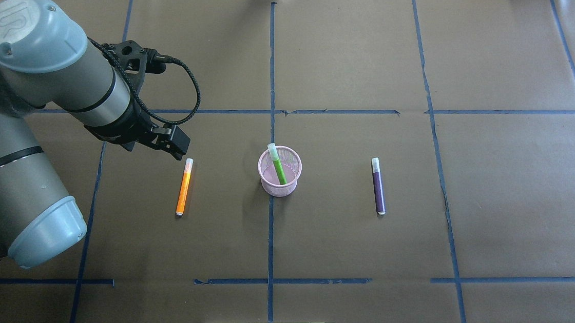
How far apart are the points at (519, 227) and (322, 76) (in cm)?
57.5
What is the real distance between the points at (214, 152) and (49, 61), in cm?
53.4
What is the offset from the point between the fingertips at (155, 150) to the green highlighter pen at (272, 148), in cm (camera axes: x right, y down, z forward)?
20.1, -0.5, 13.1
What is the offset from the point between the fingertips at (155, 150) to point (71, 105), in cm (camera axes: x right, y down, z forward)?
-1.3, -4.7, -22.8
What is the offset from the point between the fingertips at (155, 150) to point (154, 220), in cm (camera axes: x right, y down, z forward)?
-6.2, 15.3, 17.2
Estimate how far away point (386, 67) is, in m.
0.944
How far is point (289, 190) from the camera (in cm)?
81.2
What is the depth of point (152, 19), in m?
0.988
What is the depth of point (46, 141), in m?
0.860
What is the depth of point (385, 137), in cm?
87.4
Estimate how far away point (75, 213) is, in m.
0.390
